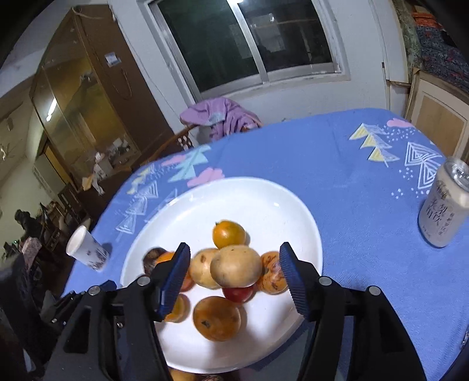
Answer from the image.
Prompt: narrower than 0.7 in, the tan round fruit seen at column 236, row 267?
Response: No.

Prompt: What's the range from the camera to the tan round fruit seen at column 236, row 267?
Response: Approximately 5.1 in.

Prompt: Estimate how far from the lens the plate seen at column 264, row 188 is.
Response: Approximately 9.3 in.

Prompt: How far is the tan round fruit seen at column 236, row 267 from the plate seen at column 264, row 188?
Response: Approximately 5.2 in.

